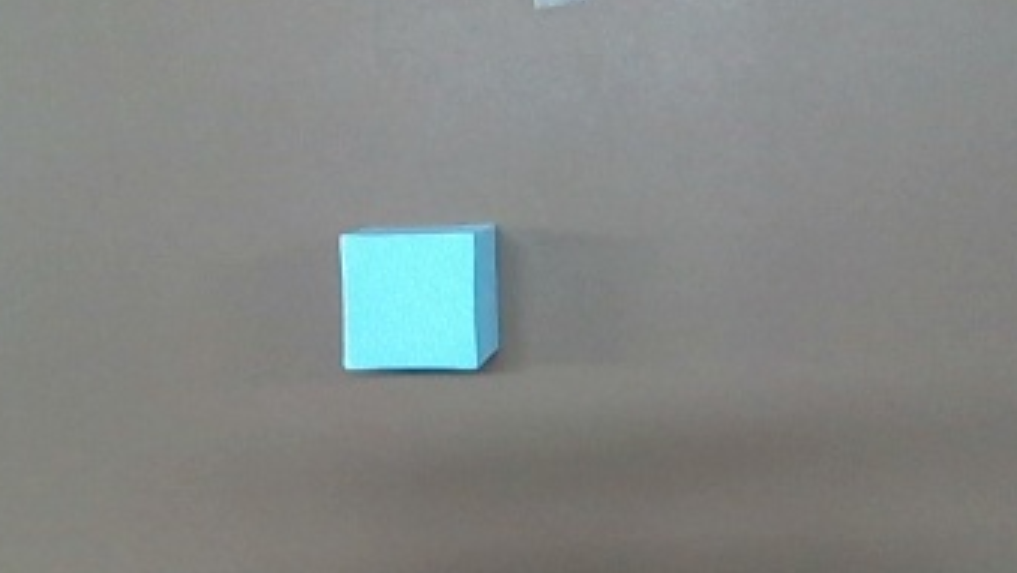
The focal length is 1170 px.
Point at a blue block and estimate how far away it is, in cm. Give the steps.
Position in the image: (412, 304)
Edge pixels: (420, 229), (420, 370)
Size in pixels = 370 - 229 = 141 px
Physical size ≈ 6.0 cm
Distance = focal length · physical size / size in pixels = 1170 · 6.0 / 141 = 49.8 cm
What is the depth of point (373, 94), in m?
0.55
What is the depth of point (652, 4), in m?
0.54
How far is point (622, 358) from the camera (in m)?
0.56
